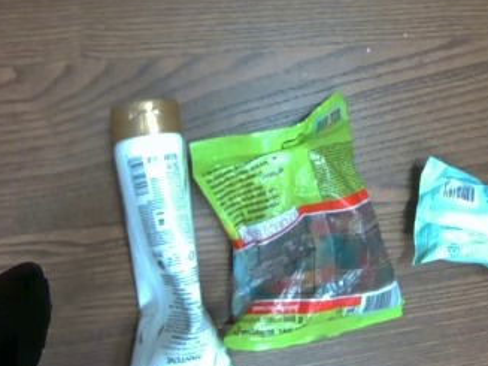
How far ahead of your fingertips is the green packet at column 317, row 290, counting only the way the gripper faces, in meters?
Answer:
0.186 m
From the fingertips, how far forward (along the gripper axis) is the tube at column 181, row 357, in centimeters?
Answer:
13.3 cm
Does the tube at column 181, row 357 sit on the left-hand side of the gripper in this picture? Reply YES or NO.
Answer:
YES
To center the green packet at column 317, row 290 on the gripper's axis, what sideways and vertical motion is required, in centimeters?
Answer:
1.5 cm to the right and 18.7 cm down
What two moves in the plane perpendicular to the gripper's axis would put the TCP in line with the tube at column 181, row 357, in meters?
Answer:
0.071 m to the left and 0.191 m down
